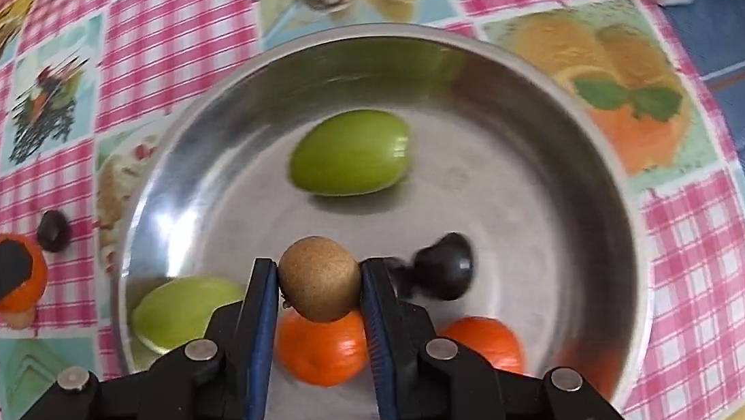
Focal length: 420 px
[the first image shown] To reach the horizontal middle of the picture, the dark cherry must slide right.
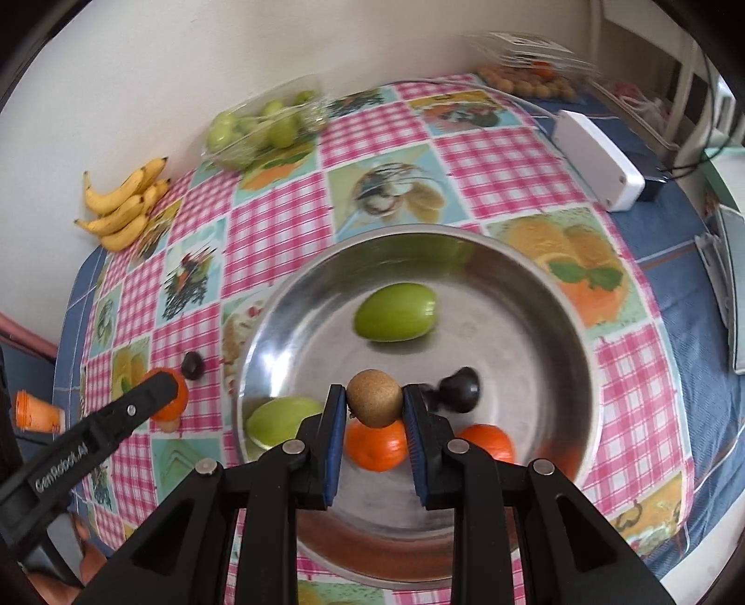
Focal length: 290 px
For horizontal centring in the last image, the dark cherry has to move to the right.
